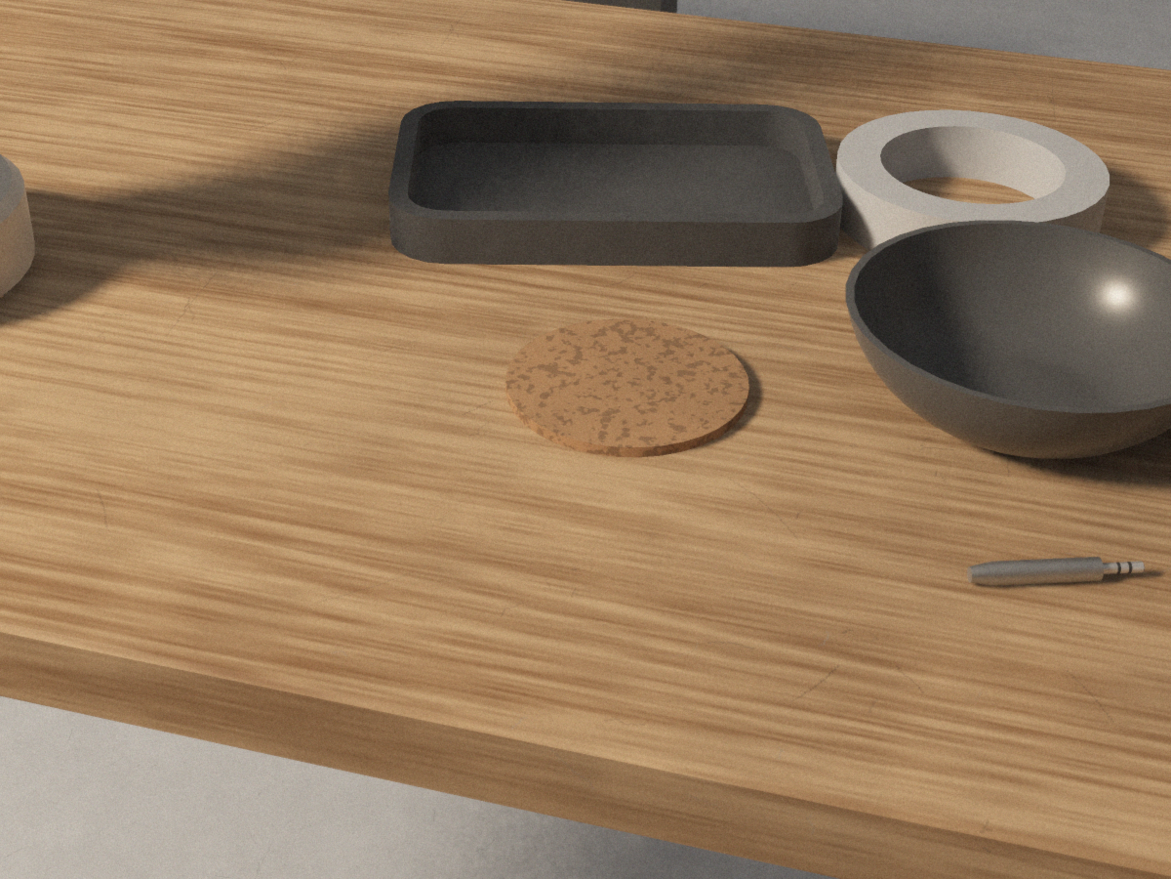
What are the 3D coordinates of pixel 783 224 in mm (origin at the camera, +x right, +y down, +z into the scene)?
(78, -84, 687)

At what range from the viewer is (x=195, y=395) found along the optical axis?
61.1 cm

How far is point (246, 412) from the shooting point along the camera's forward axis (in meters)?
0.602

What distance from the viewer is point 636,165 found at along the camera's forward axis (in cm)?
76.7

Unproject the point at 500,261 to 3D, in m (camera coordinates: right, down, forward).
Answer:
(-0.034, -0.071, 0.694)

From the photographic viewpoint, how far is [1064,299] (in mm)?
643

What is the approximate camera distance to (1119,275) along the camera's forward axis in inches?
24.96

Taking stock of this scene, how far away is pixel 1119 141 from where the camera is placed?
807 mm

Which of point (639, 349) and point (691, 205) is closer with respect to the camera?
point (639, 349)

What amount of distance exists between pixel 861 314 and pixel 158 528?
0.246m

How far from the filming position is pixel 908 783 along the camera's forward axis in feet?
1.509

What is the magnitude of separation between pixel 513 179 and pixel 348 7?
0.235 m

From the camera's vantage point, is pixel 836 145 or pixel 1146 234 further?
pixel 836 145

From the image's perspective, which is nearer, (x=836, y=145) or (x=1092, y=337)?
(x=1092, y=337)

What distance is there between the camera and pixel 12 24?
0.902 metres

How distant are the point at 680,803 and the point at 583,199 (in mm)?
335

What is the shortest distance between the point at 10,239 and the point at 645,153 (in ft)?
0.905
